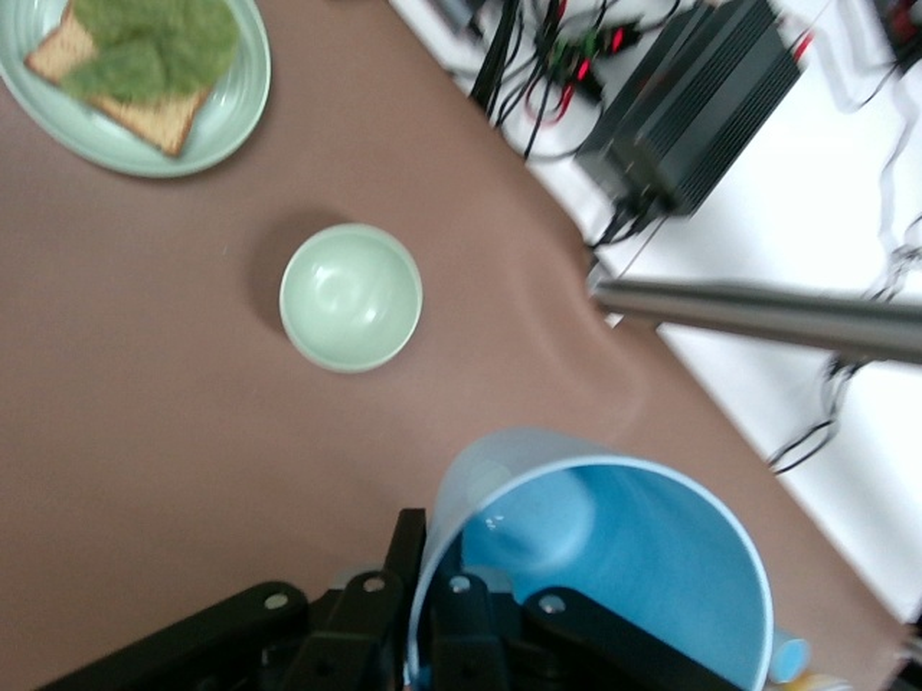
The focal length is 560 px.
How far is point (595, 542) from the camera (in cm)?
19.7
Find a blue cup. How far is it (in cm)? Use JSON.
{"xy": [549, 510], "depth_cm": 19.9}
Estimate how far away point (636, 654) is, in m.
0.095
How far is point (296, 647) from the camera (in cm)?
10.7
